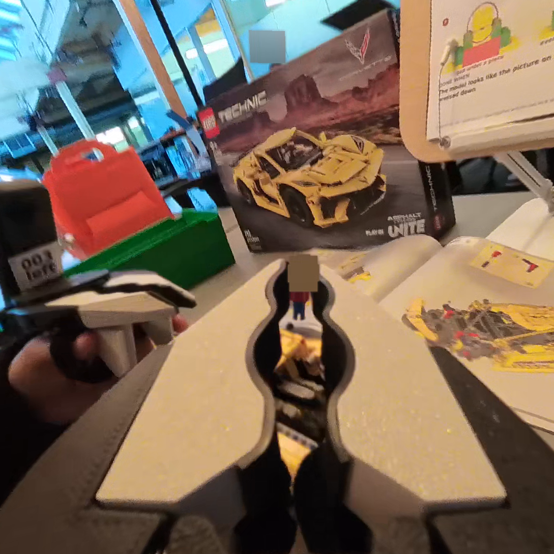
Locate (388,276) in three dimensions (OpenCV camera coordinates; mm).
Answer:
(123, 1, 435)

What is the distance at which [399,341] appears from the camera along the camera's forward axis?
9.4cm

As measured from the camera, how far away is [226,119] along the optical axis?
680mm

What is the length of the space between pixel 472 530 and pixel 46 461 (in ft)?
0.228

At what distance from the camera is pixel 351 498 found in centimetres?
6.8

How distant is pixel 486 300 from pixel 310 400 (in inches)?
7.45

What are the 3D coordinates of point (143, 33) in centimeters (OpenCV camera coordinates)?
(-157.0, -291.3, 537.2)

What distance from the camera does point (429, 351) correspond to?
3.54 inches

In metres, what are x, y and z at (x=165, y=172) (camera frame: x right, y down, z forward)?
(-1.307, -1.227, 5.168)

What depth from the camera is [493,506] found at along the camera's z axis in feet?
0.189

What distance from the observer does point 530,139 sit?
1.098 feet

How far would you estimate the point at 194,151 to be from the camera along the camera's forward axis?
4641mm

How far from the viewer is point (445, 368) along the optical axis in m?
0.085

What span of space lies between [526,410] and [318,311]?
8.18 inches

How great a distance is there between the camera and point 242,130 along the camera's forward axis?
0.666 m
